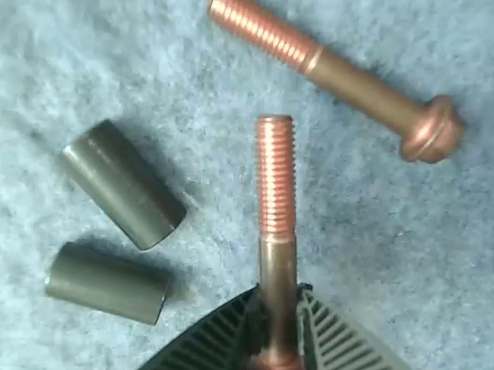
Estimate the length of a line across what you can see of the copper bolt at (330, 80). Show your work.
Actual span ≈ 6.7 cm
Edges: (229, 30), (457, 144)
Apparent span = sqrt((457 - 229)^2 + (144 - 30)^2) = 255 px
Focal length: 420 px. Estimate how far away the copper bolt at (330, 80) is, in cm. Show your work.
Distance = focal length * actual span / apparent span = 420 * 6.7 / 255 = 11.0 cm
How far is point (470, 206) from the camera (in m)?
0.141
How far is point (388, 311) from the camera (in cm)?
15.8
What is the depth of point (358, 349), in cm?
9.6
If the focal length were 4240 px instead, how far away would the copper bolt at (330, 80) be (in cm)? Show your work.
Distance = focal length * actual span / apparent span = 4240 * 6.7 / 255 = 111.4 cm
